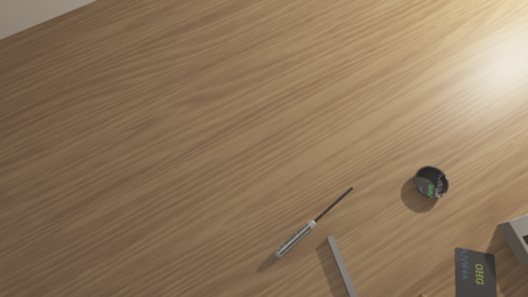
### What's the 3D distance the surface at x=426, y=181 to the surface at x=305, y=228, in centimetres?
20.1 centimeters

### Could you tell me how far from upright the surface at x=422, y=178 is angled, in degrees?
89 degrees

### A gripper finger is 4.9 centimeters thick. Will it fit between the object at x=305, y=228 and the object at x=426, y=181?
Yes

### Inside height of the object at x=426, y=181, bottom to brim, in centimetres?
0.9 centimeters

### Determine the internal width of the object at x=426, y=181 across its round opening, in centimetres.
4.6 centimeters

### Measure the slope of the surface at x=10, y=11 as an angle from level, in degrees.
90 degrees

